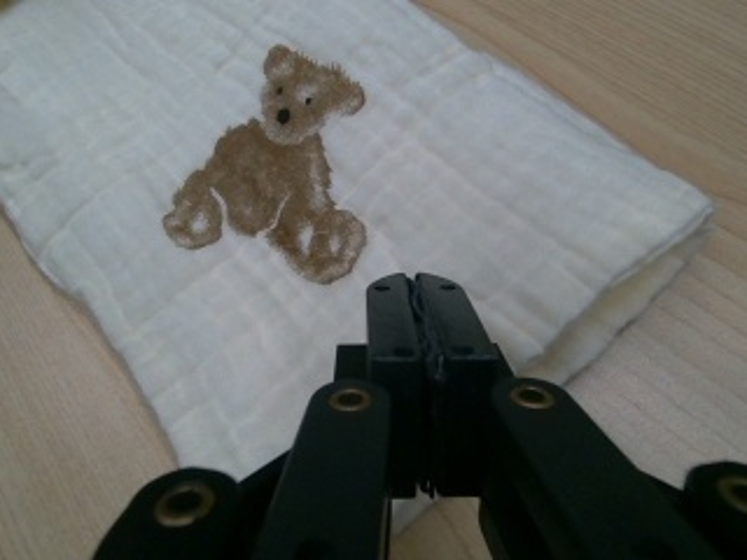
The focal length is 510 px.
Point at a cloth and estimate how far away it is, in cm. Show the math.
Pixel: (458, 176)
Edge pixels: (24, 239), (703, 239)
Apparent span = 703 − 24 = 679 px
Real span ≈ 20.3 cm
Distance = focal length × real span / apparent span = 510 × 20.3 / 679 = 15.2 cm
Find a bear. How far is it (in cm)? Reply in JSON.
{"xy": [271, 176], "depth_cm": 16.2}
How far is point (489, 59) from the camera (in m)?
0.175
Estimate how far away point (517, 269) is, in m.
0.135
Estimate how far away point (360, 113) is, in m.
0.168
